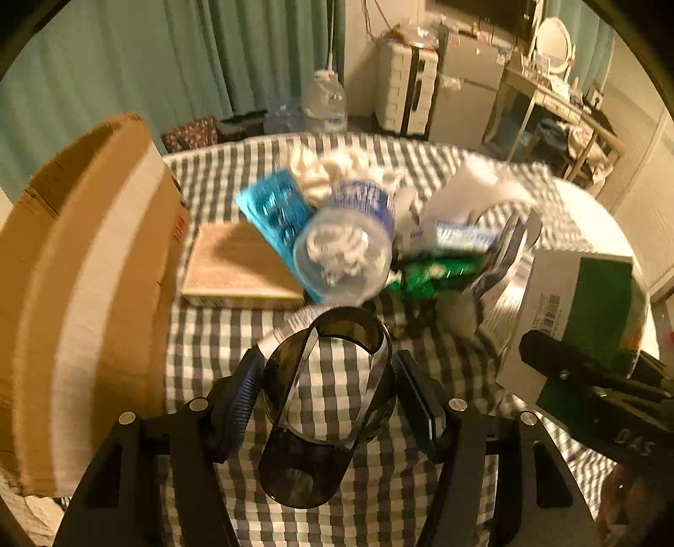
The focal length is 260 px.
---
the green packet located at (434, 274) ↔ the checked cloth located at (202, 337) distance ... 20cm.
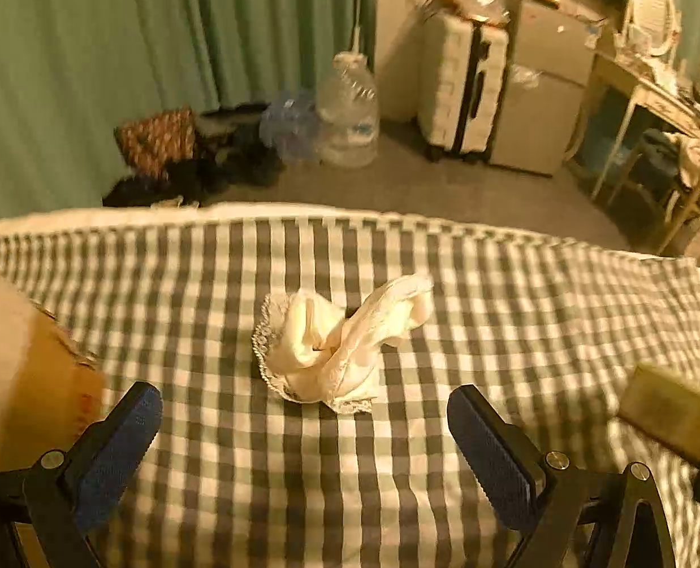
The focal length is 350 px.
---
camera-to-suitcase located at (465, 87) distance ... 114cm.
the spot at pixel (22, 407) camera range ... 9cm.
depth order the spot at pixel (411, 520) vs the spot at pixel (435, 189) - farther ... The spot at pixel (435, 189).
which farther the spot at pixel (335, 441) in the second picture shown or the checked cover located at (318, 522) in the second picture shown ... The spot at pixel (335, 441) in the second picture shown.
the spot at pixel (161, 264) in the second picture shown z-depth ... 22cm.
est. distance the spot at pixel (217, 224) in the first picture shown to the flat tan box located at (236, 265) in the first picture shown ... 5cm.
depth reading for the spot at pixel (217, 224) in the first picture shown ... 22cm.
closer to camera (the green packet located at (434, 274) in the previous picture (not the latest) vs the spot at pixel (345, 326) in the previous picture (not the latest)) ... The spot at pixel (345, 326) in the previous picture (not the latest).
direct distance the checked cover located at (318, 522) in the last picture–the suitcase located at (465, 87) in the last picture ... 141cm.
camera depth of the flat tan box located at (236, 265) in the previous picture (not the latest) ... 21cm.
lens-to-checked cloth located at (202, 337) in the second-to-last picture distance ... 21cm.
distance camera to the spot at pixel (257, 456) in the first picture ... 15cm.
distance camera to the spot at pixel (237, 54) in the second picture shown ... 143cm.
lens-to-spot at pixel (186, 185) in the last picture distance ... 110cm.
